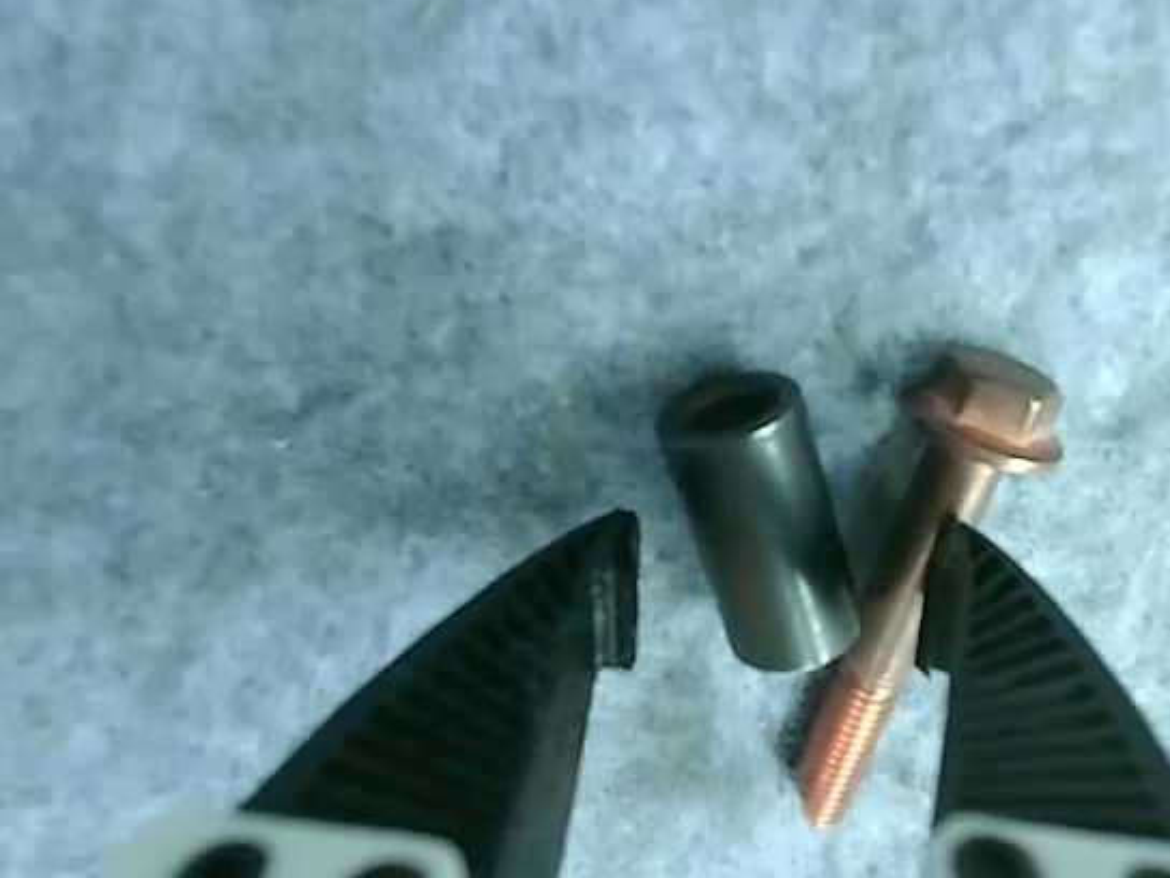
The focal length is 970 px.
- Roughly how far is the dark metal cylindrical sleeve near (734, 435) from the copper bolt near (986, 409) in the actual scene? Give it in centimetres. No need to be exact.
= 3
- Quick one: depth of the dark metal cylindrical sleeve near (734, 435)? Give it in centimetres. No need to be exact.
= 11
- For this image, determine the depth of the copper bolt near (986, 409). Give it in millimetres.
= 115
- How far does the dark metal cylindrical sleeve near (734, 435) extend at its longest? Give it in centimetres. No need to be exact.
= 4
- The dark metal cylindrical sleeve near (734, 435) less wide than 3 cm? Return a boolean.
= true
